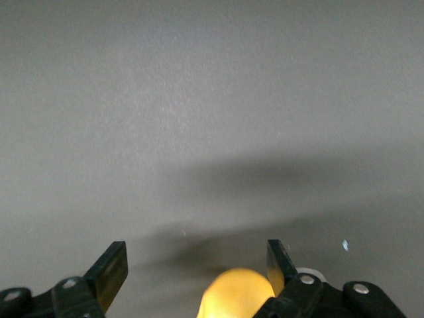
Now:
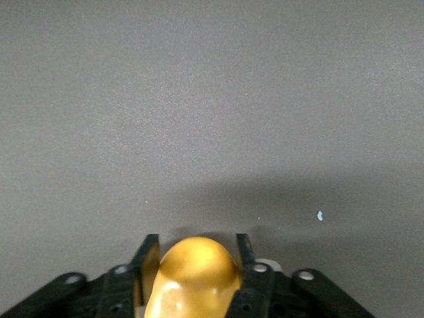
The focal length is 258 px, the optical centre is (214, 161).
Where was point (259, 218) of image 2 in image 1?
[289, 247]
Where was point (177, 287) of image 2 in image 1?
out of view
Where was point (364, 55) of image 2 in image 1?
[391, 95]
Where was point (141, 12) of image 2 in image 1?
[176, 52]
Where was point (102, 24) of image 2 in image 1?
[138, 64]
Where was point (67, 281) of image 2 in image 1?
on the gripper
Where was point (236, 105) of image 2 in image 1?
[269, 143]
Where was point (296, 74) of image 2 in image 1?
[326, 114]
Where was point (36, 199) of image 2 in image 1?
[81, 230]
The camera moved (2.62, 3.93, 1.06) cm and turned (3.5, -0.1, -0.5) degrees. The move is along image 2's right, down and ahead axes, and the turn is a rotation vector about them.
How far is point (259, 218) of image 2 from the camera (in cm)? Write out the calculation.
Match in image 1: (289, 247)
Lens distortion: small
With the camera's turn undone = (289, 247) rotated by (-3.5, 0.1, 0.5) degrees = (290, 266)
Shift in y = 266 - 218 = 48 px
Pixels from centre = 266 - 161 = 105 px
Depth = (focal length * move down - pixels from centre * move ahead) / shift = (258 * 3.93 - 105 * 1.06) / 48 = (1013.94 - 111.3) / 48 = 902.64 / 48 = 18.8 cm
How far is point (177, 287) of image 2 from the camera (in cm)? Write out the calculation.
Match in image 1: out of view, so can't triangulate
Depth by eye ~ 14.6 cm
